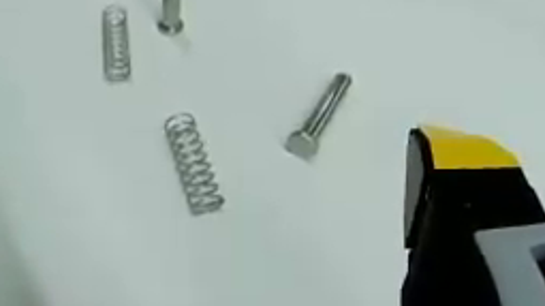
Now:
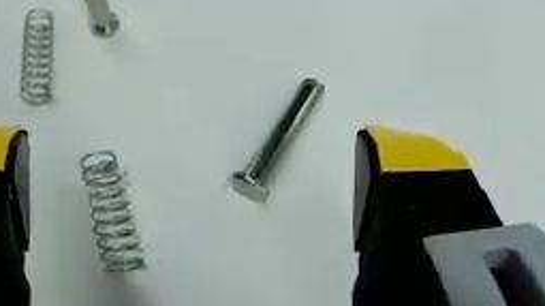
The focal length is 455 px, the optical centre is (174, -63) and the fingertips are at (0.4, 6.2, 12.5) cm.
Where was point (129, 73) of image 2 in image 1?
[194, 62]
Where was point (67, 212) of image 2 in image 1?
[146, 167]
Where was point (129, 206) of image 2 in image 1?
[205, 160]
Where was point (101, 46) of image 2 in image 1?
[167, 40]
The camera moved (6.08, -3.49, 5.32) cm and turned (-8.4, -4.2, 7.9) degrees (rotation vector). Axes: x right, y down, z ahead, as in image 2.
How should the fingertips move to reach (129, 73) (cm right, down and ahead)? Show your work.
Match in image 1: (194, 62)
Lens distortion: small
Corrected for the turn = (194, 62) rotated by (8.4, 4.2, -7.9) degrees = (239, -13)
Parallax in x = 239 - 129 = 110 px
Pixels from centre = 239 - 174 = 65 px
Depth = (focal length · move right - pixels from centre · move ahead) / parallax = (455 · 6.08 - 65 · 5.32) / 110 = (2766.4 - 345.8) / 110 = 2420.6 / 110 = 22.0 cm
Right of the camera ≈ -2.3 cm
Down from the camera ≈ 6.8 cm
From the fingertips = (right, down, depth) - fingertips = (-2.3, 6.8, 22.0) - (0.4, 6.2, 12.5) = (-2.7, 0.6, 9.5) cm
Would closing now pinch that exact spot? no
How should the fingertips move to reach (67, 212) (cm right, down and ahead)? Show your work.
Match in image 1: (146, 167)
Lens distortion: too large to triangulate
Depth by eye ≈ 15.9 cm
Right of the camera ≈ -4.4 cm
Down from the camera ≈ 11.3 cm
From the fingertips = (right, down, depth) - fingertips = (-4.4, 11.3, 15.9) - (0.4, 6.2, 12.5) = (-4.8, 5.1, 3.4) cm
Would closing now pinch that exact spot? no
